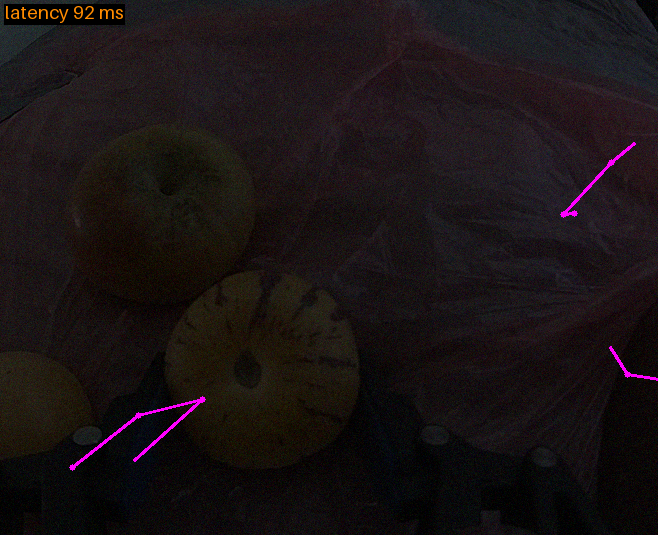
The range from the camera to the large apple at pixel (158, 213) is 11 cm.
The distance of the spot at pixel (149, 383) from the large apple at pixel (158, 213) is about 5 cm.
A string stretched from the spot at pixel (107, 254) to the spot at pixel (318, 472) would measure 9 cm.
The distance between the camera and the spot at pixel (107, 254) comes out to 11 cm.
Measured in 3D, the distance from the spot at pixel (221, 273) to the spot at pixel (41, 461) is 8 cm.
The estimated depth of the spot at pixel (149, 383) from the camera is 9 cm.
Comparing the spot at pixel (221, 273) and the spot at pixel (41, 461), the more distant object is the spot at pixel (221, 273).
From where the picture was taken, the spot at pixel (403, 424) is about 8 cm away.
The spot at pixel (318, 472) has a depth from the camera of 9 cm.
